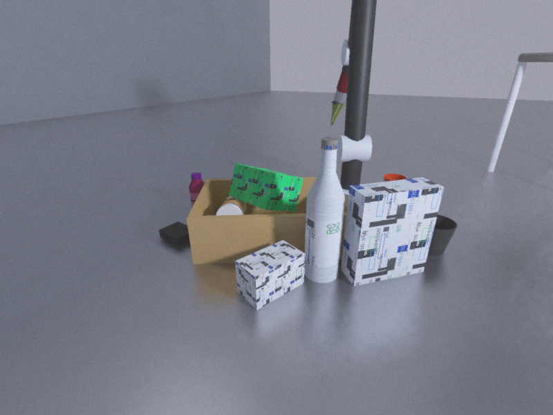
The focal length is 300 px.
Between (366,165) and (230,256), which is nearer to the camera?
(230,256)

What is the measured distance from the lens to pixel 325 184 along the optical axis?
57.0 cm

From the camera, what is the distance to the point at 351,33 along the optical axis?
893mm

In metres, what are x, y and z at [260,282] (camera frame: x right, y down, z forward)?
(-0.029, 0.139, 0.559)

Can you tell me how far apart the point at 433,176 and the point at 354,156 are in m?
0.502

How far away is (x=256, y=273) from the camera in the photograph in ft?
1.830

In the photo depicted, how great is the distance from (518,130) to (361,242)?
7.425ft

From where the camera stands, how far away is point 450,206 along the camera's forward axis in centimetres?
99.6

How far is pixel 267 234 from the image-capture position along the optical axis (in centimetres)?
68.9

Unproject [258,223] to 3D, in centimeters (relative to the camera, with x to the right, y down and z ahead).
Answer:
(-4.1, 3.5, 67.6)

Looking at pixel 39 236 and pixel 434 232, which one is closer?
pixel 434 232

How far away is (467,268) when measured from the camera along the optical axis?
2.278 ft

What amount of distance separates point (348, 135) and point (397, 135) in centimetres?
121.4

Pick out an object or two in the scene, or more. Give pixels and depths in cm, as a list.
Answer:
- bottle (324,218): 58.4 cm
- box (265,188): 71.0 cm

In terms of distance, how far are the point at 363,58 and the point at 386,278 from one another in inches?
25.07

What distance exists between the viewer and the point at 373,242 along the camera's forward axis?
1.978ft

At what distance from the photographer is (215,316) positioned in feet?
1.853

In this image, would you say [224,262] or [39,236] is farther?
[39,236]
